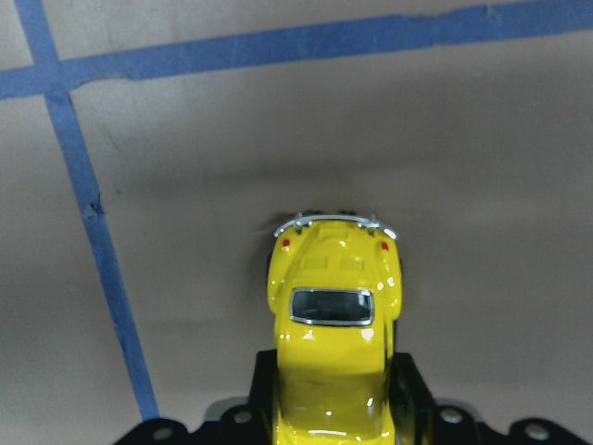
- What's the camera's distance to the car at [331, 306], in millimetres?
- 133 millimetres from the camera.
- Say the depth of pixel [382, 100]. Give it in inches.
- The depth is 5.4 inches.
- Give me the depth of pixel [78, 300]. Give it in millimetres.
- 187 millimetres.
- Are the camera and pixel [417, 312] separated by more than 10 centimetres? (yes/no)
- yes
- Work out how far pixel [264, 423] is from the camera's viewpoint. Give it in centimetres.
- I'd say 11.6 centimetres.
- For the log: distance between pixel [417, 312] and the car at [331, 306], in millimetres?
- I'd say 46 millimetres.
